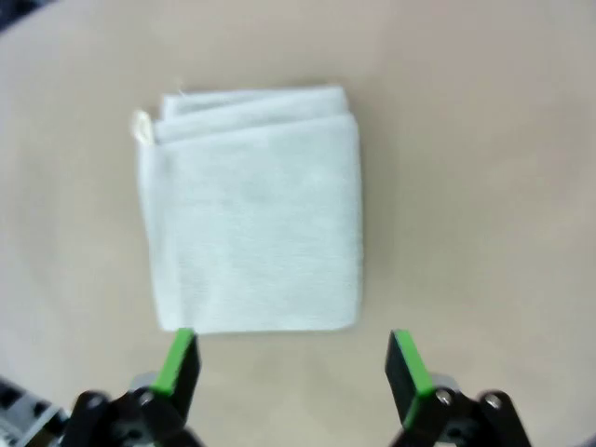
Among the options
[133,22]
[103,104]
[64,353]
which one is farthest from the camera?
[64,353]

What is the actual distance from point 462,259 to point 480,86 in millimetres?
142

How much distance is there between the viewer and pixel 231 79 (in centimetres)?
24.6

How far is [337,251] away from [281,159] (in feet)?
0.28

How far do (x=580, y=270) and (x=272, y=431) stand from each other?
0.38 meters

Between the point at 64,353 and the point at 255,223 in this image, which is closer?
the point at 255,223

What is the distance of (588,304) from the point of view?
250mm

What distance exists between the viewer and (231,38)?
0.24 m

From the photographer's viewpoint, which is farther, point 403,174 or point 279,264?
point 279,264

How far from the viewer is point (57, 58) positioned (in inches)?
10.13

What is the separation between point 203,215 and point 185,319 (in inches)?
4.23

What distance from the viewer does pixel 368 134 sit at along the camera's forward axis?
245mm

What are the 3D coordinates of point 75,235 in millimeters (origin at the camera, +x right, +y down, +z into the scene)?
(-246, 4, 316)

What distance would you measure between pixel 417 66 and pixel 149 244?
0.28m

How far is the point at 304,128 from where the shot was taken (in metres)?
0.25

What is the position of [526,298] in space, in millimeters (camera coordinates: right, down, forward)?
(211, 63, 260)

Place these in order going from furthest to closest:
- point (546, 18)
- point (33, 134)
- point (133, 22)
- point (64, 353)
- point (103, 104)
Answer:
1. point (64, 353)
2. point (33, 134)
3. point (103, 104)
4. point (133, 22)
5. point (546, 18)

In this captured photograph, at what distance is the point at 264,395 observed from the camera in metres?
0.34

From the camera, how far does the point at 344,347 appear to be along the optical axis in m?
0.30

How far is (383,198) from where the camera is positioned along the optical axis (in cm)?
25.7

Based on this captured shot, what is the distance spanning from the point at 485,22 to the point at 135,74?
299mm

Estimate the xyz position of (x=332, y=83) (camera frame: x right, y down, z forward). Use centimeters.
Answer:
(2.5, -11.1, 23.7)

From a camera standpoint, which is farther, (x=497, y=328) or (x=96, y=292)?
(x=96, y=292)
